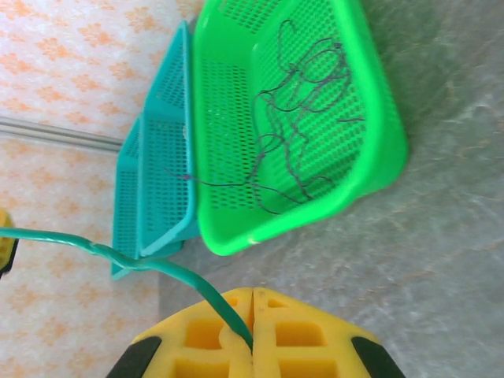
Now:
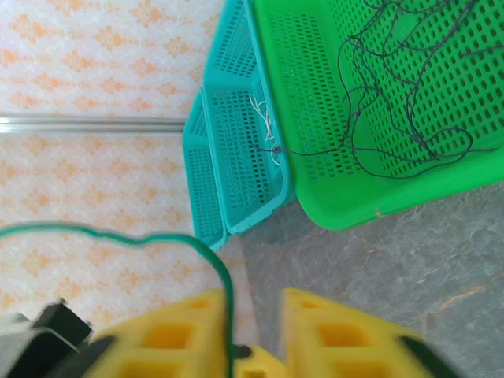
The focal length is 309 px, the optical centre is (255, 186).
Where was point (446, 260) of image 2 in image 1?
[316, 293]
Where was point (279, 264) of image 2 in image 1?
[189, 293]
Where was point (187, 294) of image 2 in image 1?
[89, 319]
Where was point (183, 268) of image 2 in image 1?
[91, 291]
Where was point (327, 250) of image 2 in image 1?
[229, 281]
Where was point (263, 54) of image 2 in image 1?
[191, 92]
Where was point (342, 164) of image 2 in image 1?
[244, 199]
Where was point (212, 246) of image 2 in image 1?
[125, 269]
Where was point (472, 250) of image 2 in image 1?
[333, 284]
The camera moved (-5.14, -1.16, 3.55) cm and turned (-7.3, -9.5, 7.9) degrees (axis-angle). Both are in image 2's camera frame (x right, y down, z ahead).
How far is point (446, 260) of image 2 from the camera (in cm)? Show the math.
Same point in image 1: (316, 293)
Lens distortion: small
With the camera's turn undone = (316, 293) rotated by (7.3, 9.5, -7.9) degrees = (380, 242)
Disparity in x = 380 - 446 = -66 px
Pixels from centre = 380 - 255 = 125 px
Depth = (focal length × move right - pixels from centre × move ahead) / disparity = (309 × (-5.14) - 125 × 3.55) / (-66) = (-1588.26 - 443.75) / (-66) = -2032.01 / (-66) = 30.8 cm
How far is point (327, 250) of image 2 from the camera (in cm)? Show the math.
Same point in image 1: (229, 281)
Lens distortion: small
With the camera's turn undone = (229, 281) rotated by (7.3, 9.5, -7.9) degrees = (291, 239)
Disparity in x = 291 - 327 = -36 px
Pixels from centre = 291 - 255 = 36 px
Depth = (focal length × move right - pixels from centre × move ahead) / disparity = (309 × (-5.14) - 36 × 3.55) / (-36) = (-1588.26 - 127.8) / (-36) = -1716.06 / (-36) = 47.7 cm
